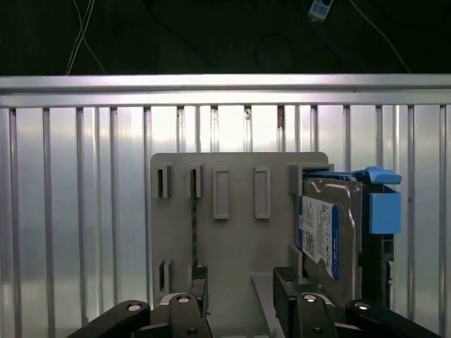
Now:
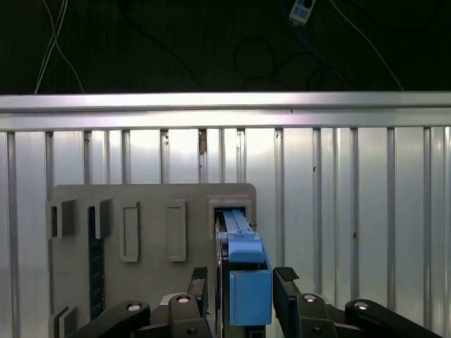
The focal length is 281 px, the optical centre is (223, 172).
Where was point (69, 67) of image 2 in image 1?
[96, 61]
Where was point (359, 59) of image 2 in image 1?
[375, 54]
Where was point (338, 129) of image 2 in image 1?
[397, 107]
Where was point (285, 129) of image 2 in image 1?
[351, 106]
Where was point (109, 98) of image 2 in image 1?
[200, 77]
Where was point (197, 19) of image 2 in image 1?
[220, 15]
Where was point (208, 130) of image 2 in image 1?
[286, 106]
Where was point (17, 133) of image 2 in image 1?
[119, 108]
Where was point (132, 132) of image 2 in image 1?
[220, 107]
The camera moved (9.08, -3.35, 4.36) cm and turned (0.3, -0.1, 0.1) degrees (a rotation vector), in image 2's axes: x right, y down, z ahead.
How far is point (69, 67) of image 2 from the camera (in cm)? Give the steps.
In image 1: (96, 61)
Lens distortion: small
Without the rotation = (96, 61) rotated by (-0.3, 0.1, -0.1) degrees = (97, 63)
Shift in x = 97 - 69 = 28 px
Pixels from centre = 97 - 223 = -126 px
Depth = (focal length * move right - pixels from centre * move ahead) / shift = (281 * 9.08 - (-126) * 4.36) / 28 = (2551.48 - (-549.36)) / 28 = 3100.84 / 28 = 110.7 cm
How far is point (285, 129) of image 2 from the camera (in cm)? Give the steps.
In image 1: (351, 106)
Lens distortion: small
Without the rotation = (351, 106) rotated by (-0.3, 0.1, -0.1) degrees = (351, 107)
Shift in x = 351 - 285 = 66 px
Pixels from centre = 351 - 223 = 128 px
Depth = (focal length * move right - pixels from centre * move ahead) / shift = (281 * 9.08 - 128 * 4.36) / 66 = (2551.48 - 558.08) / 66 = 1993.4 / 66 = 30.2 cm
